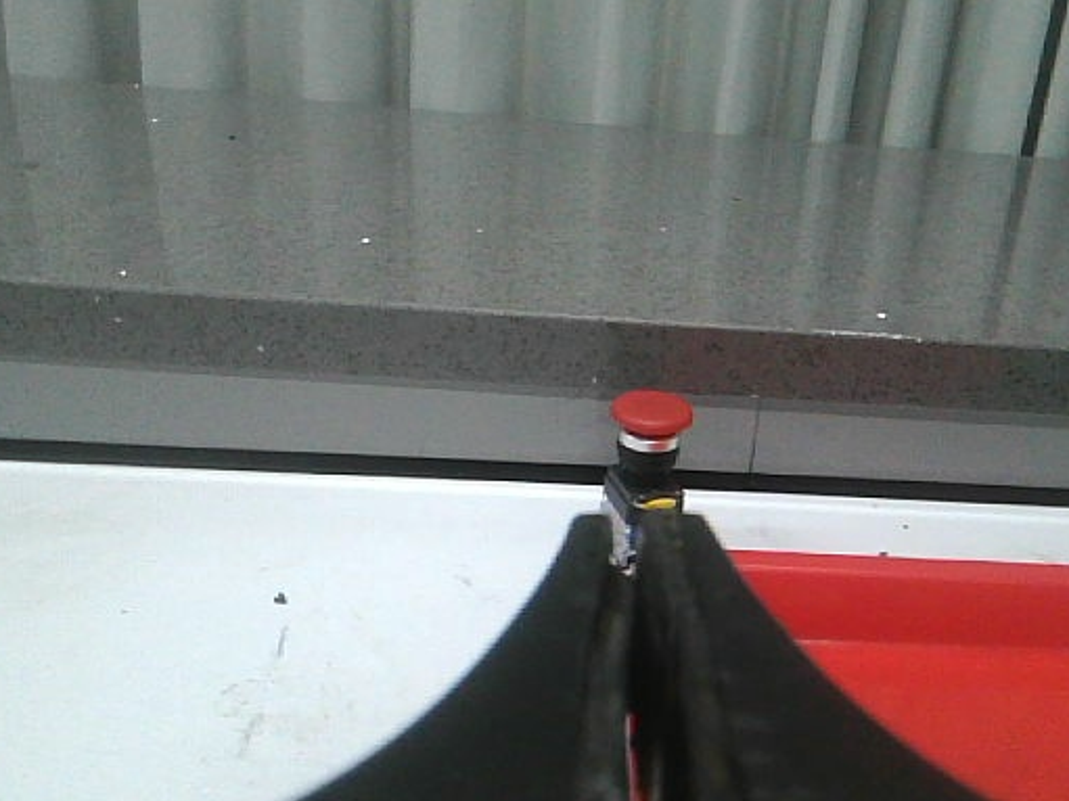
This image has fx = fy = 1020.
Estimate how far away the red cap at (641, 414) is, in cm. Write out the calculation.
Physical size ≈ 3.6 cm
Endpoints: (611, 414), (691, 414)
Size in pixels = 691 - 611 = 80 px
Distance from the camera = focal length × physical size / size in pixels = 1020 × 3.6 / 80 = 45.9 cm
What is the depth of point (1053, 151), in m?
1.185
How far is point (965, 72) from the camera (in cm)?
116.6
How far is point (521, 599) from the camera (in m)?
0.449
